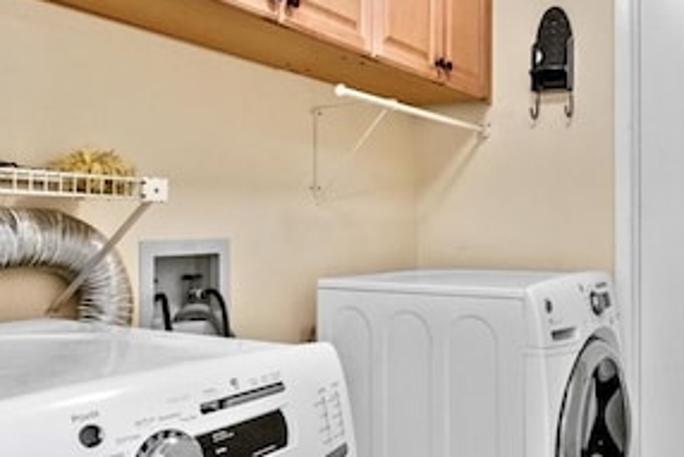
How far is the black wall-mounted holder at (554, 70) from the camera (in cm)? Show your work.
Edge pixels: (565, 10), (565, 117)
Actual size: about 36.5 cm
Size in the image = 117 - 10 = 107 px
Focal length: about 690 px
Distance from the camera = focal length * actual size / size in the image = 690 * 36.5 / 107 = 235.4 cm
